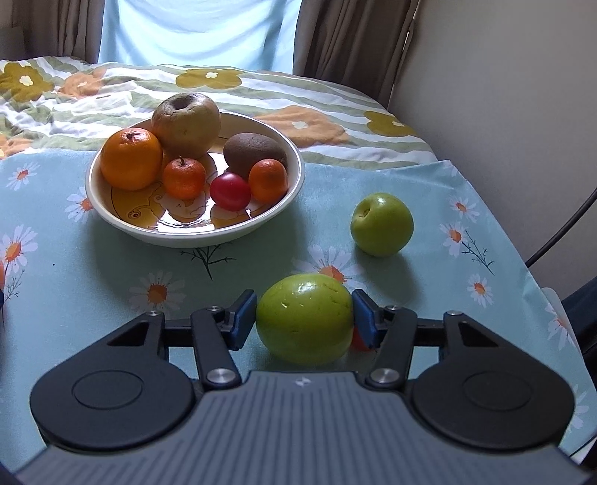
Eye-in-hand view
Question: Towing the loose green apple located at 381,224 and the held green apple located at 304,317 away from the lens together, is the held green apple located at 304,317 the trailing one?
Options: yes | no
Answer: yes

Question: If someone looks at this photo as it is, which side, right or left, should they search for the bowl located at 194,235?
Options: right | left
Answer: left

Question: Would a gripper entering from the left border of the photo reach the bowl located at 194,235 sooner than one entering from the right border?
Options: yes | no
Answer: yes

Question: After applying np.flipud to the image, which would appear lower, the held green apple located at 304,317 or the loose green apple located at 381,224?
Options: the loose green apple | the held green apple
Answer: the loose green apple

